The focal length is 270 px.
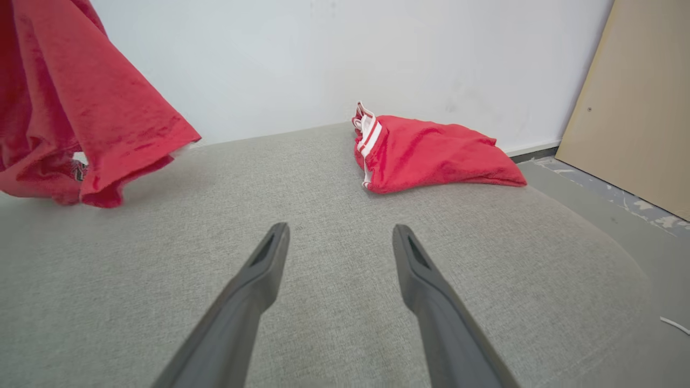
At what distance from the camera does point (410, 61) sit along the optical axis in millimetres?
698

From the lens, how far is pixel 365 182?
11.25 inches

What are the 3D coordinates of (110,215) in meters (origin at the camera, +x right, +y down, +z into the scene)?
(-0.240, 0.022, 0.269)

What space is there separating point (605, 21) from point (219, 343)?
134.0cm

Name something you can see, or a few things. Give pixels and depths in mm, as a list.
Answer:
- garment [81,108]: 227 mm

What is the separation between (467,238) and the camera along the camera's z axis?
0.786 ft

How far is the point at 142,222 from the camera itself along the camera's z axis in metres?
0.255

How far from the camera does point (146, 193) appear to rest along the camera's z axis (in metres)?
0.304

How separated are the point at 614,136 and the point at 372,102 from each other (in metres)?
0.904

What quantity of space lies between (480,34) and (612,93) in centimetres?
58.1

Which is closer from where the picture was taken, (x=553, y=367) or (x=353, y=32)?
(x=553, y=367)

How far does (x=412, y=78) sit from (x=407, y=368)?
0.721 meters

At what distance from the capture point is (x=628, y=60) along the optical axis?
806 millimetres

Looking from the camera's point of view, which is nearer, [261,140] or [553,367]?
[553,367]

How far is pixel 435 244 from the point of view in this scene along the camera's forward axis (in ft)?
0.765

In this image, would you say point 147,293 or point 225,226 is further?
point 225,226

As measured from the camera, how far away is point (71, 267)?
0.213 meters

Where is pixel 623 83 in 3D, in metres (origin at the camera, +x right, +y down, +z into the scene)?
(0.940, -0.371, 0.837)
